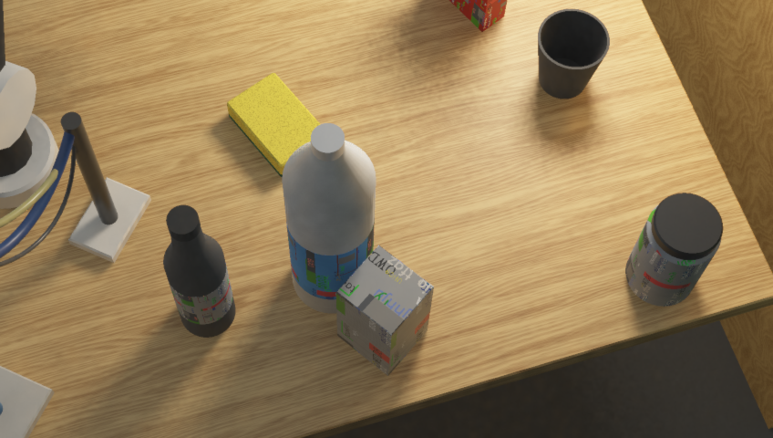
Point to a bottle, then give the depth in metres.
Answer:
(328, 214), 1.160 metres

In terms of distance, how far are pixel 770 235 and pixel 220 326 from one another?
0.91 m

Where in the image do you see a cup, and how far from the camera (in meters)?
[570,48], 1.503 meters

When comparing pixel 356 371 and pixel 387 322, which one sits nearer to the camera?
pixel 387 322

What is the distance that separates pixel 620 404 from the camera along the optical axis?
2069mm

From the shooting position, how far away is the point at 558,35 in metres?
1.48

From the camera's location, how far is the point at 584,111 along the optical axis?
1.49 m

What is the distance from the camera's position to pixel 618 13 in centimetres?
155.4

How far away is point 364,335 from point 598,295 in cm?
27.6

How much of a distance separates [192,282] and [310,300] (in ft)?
0.56

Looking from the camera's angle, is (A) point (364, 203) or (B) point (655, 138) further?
(B) point (655, 138)

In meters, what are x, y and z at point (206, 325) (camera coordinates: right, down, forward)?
(-0.189, 0.111, 1.326)

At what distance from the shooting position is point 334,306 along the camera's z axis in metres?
1.35

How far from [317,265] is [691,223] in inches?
14.98

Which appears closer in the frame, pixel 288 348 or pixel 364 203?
pixel 364 203

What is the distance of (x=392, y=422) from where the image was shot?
204.6cm

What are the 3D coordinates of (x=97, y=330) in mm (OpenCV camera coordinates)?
(-310, 120, 1358)

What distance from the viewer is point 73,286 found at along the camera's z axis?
4.526ft

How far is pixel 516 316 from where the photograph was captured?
1.38m
